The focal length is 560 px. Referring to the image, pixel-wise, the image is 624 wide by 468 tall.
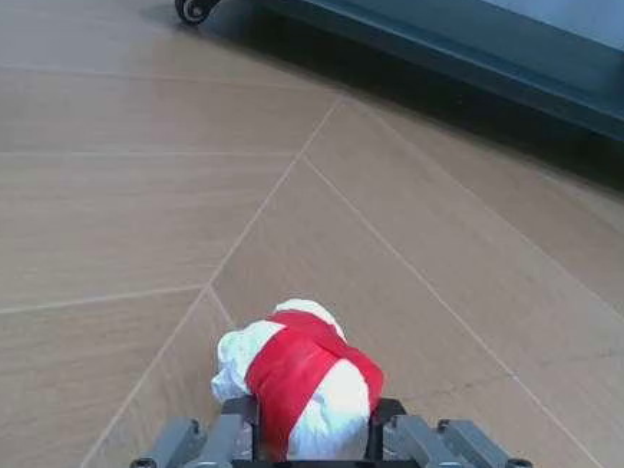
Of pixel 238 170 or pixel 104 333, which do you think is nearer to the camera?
pixel 104 333

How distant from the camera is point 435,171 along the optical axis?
524 mm

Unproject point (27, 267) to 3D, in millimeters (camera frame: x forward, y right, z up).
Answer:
(269, -140, -17)

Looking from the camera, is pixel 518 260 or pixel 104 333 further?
pixel 518 260

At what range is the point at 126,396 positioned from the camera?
0.226 metres

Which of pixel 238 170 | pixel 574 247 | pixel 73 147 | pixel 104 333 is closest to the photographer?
pixel 104 333

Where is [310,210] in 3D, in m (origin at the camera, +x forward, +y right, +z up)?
(0.398, -0.002, 0.016)

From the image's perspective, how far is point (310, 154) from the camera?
474 millimetres

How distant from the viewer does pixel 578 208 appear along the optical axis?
554 millimetres

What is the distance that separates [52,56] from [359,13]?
0.297 m

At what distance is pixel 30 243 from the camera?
283 mm

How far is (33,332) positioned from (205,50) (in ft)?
1.458

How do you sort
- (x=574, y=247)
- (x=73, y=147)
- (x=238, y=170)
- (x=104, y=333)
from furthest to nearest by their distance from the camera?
(x=574, y=247), (x=238, y=170), (x=73, y=147), (x=104, y=333)

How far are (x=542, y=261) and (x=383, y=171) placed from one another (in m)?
0.147

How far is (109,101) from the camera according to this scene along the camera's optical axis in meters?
0.446

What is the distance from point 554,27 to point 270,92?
57.1 cm

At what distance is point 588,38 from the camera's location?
3.127ft

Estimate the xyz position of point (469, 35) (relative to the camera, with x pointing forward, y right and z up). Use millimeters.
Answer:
(642, 171, 215)

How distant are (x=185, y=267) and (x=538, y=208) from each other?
1.160 ft

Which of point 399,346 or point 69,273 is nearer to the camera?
point 69,273

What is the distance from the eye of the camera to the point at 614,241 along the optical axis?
1.684ft

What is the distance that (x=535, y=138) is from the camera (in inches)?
27.52

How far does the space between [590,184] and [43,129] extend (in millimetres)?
539
